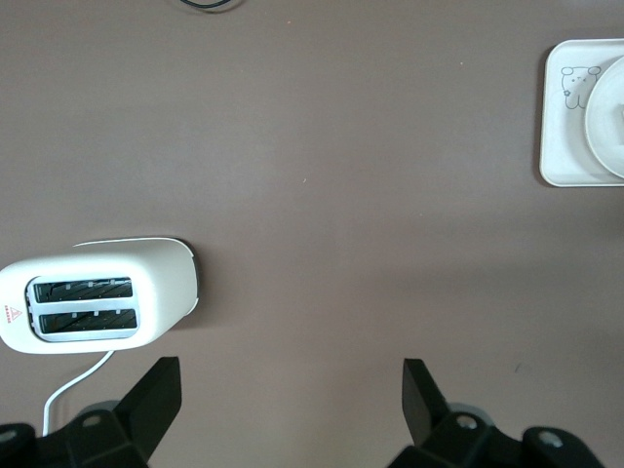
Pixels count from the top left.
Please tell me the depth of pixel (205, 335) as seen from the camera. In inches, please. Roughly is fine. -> 26 inches
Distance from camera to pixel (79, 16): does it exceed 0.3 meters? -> yep
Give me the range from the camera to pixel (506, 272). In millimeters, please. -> 625 millimeters
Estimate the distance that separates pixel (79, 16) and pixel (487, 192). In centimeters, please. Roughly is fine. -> 70 centimeters
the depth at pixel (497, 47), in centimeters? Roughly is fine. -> 58 centimeters
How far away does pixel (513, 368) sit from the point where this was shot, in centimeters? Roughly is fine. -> 64 centimeters
